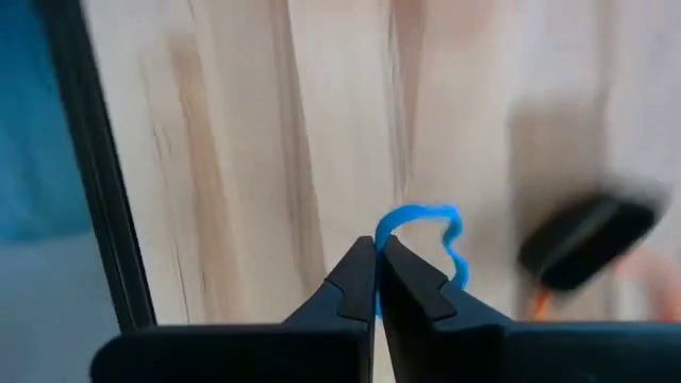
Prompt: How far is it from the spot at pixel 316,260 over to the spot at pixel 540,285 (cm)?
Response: 9.7

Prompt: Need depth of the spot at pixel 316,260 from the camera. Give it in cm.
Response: 16.4

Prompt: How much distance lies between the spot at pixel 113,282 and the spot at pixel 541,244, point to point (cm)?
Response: 20.5

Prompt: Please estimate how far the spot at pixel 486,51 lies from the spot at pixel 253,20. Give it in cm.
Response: 9.9

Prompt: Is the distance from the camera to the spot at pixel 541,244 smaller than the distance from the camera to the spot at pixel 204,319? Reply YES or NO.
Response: YES.

